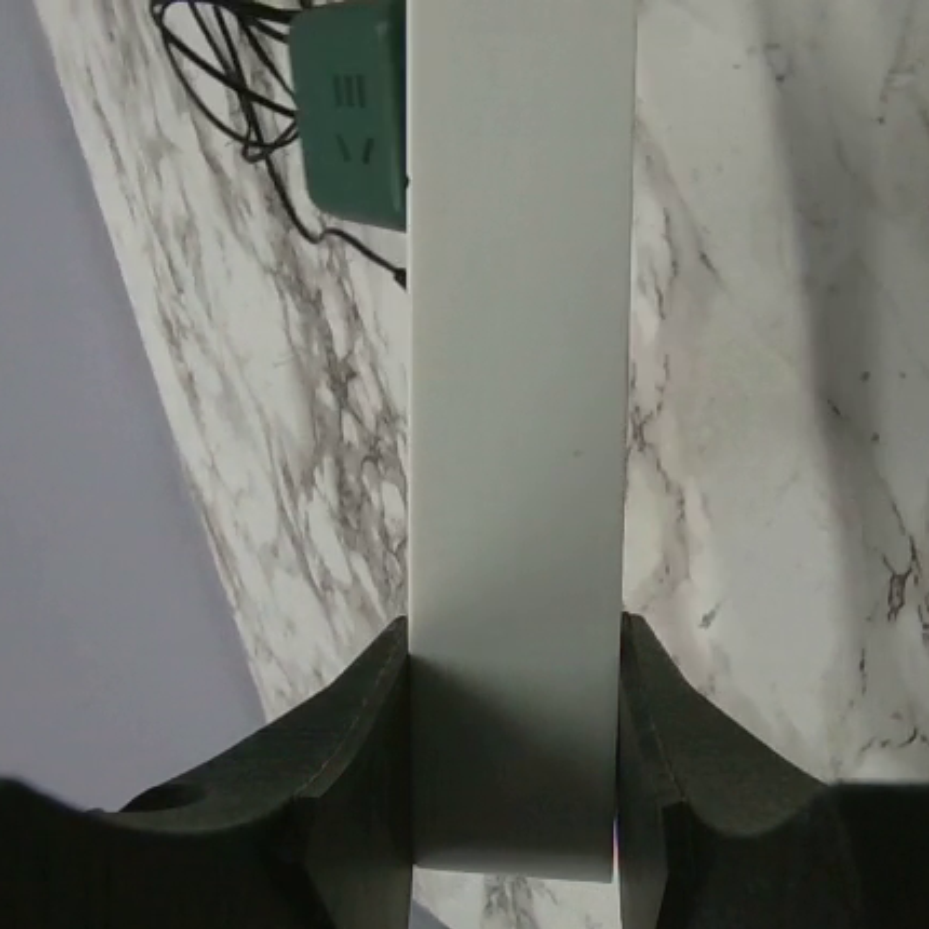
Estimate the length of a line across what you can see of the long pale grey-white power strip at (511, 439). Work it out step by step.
Real span ≈ 3.0 cm
Endpoints: (411, 439), (623, 439)
Apparent span = 623 - 411 = 212 px
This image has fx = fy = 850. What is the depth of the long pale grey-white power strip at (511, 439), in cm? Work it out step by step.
Depth = focal length * real span / apparent span = 850 * 3.0 / 212 = 12.0 cm
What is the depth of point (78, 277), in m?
0.633
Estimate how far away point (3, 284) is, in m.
0.602
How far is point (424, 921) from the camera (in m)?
0.602
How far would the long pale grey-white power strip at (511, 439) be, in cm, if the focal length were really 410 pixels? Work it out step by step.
Depth = focal length * real span / apparent span = 410 * 3.0 / 212 = 5.8 cm
